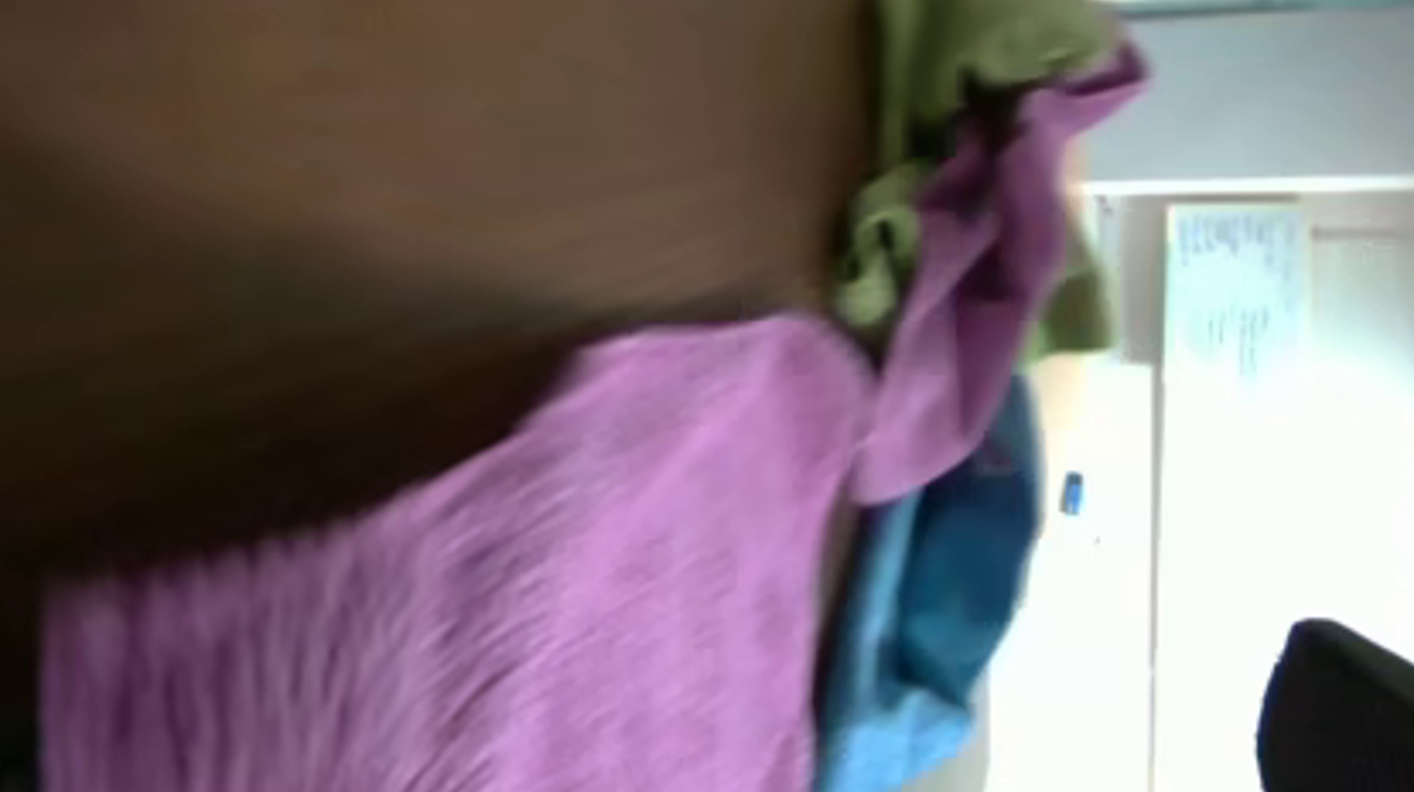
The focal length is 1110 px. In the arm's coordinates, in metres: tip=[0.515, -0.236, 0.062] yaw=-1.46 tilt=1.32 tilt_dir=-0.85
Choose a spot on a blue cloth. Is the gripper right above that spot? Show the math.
Blue cloth: at (947, 541)
Where the gripper would land: (132, 622)
Gap right in the picture ≈ 0.395 m
Gap up in the picture ≈ -0.028 m (measured parallel to the ground, though from here the point appears above the landing spot)
Picture right, in the arm's axes = (cos(yaw), sin(yaw)) = (cos(-1.46), sin(-1.46)) = (0.111, -0.994)
Picture up, in the arm's axes = (-sin(yaw), cos(yaw)) = (0.994, 0.111)
Move = gap right × picture right + gap up × picture up = 0.395 × (0.111, -0.994) + (-0.028) × (0.994, 0.111) = (0.016, -0.396) m
Goal = tip + move = (0.515, -0.236) + (0.016, -0.396) = (0.531, -0.632) m
Distance to move = √(0.016² + (-0.396)²) = 0.396 m
Lined up (within 0.02 m)? 0.396 ≥ 0.02, so no
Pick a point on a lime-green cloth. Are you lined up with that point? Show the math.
Lime-green cloth: at (992, 22)
Where the gripper would land: (132, 622)
Gap right in the picture ≈ 0.365 m
Gap up in the picture ≈ 0.191 m
Picture right, in the arm's axes = (cos(yaw), sin(yaw)) = (cos(-1.46), sin(-1.46)) = (0.111, -0.994)
Picture up, in the arm's axes = (-sin(yaw), cos(yaw)) = (0.994, 0.111)
Move = gap right × picture right + gap up × picture up = 0.365 × (0.111, -0.994) + 0.191 × (0.994, 0.111) = (0.230, -0.342) m
Goal = tip + move = (0.515, -0.236) + (0.230, -0.342) = (0.745, -0.578) m
Distance to move = √(0.230² + (-0.342)²) = 0.412 m
Lined up (within 0.02 m)? 0.412 ≥ 0.02, so no
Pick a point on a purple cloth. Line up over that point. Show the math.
Purple cloth: at (992, 196)
Where the gripper would land: (132, 622)
Gap right in the picture ≈ 0.380 m
Gap up in the picture ≈ 0.119 m
Picture right, in the arm's axes = (cos(yaw), sin(yaw)) = (cos(-1.46), sin(-1.46)) = (0.111, -0.994)
Picture up, in the arm's axes = (-sin(yaw), cos(yaw)) = (0.994, 0.111)
Move = gap right × picture right + gap up × picture up = 0.380 × (0.111, -0.994) + 0.119 × (0.994, 0.111) = (0.160, -0.365) m
Goal = tip + move = (0.515, -0.236) + (0.160, -0.365) = (0.675, -0.601) m
Distance to move = √(0.160² + (-0.365)²) = 0.399 m
Lined up already (within 0.02 m)? 0.399 ≥ 0.02, so no
